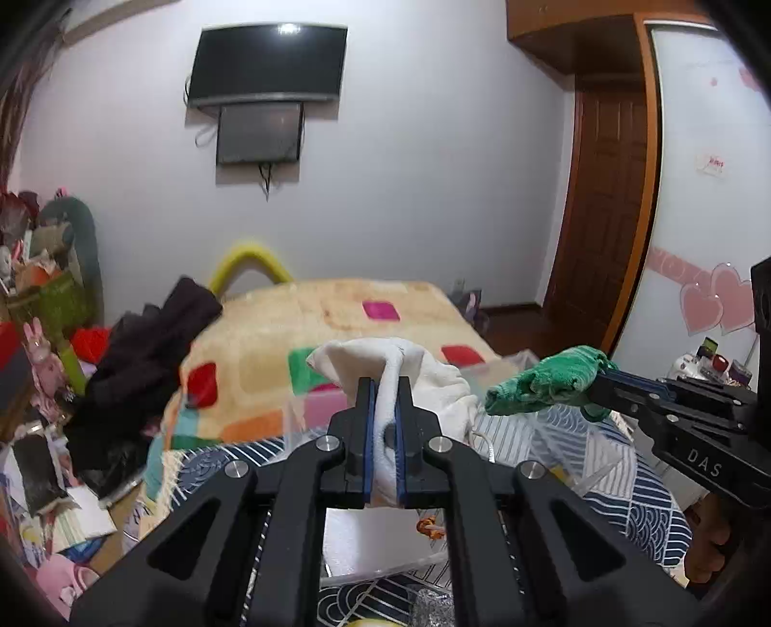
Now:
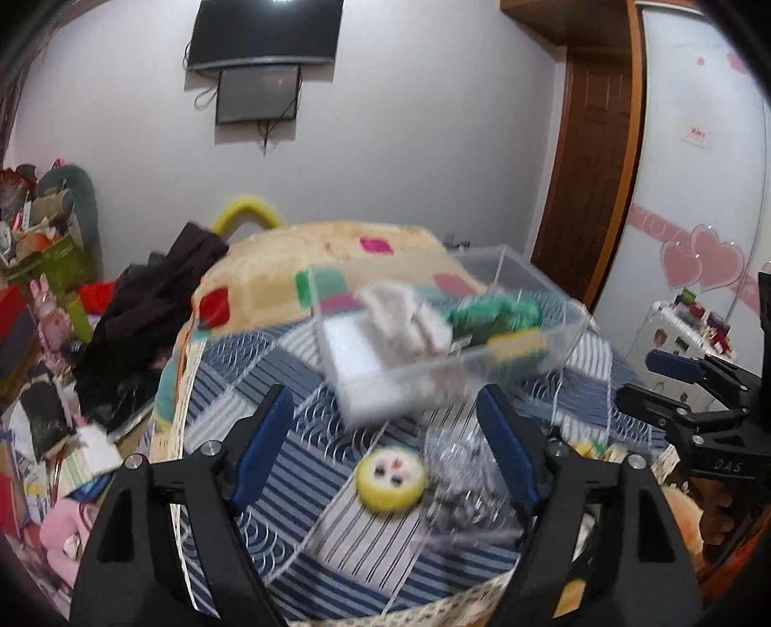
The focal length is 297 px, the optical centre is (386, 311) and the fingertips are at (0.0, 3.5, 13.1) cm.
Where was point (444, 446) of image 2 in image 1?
[432, 613]
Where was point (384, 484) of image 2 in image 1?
out of view
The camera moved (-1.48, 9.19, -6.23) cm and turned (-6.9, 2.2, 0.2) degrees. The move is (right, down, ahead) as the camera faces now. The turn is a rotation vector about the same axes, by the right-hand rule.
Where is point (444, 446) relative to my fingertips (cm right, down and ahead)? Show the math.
In image 1: (432, 613)
Lens distortion: too large to triangulate
Depth by eye: about 21.5 cm
Right of the camera: about 4.6 cm
Down from the camera: about 10.7 cm
Offset = (right, down, depth) - fingertips = (4.6, 10.7, 21.5) - (0.0, 3.5, 13.1) = (4.6, 7.2, 8.4) cm
Between the fingers? no
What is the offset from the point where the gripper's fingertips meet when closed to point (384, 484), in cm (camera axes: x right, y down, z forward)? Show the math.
In image 1: out of view, so can't triangulate
Depth by eye: about 17.2 cm
Right of the camera: about -0.2 cm
Down from the camera: about 11.4 cm
Offset = (right, down, depth) - fingertips = (-0.2, 11.4, 17.2) - (0.0, 3.5, 13.1) = (-0.2, 7.9, 4.1) cm
Between the fingers? no
